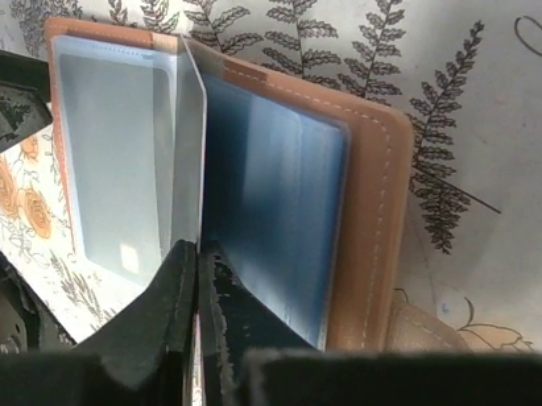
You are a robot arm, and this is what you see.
does the point at x=318, y=110 sit closer to the lens than the point at x=118, y=48 does
yes
what's the real distance the point at x=118, y=48 to the point at x=318, y=110
8.3 centimetres
Given the point at x=484, y=224 and the point at x=52, y=239, return the one farther from the camera.
the point at x=52, y=239
Please tell me the depth of the point at x=297, y=34 as seen from the camera.
14.0 centimetres
How much more distant from the viewpoint is the point at x=57, y=139 than the point at x=277, y=27?
8.1 centimetres
Compute the norm of the vector from the point at x=277, y=27 to the point at x=484, y=224.
6.7 centimetres
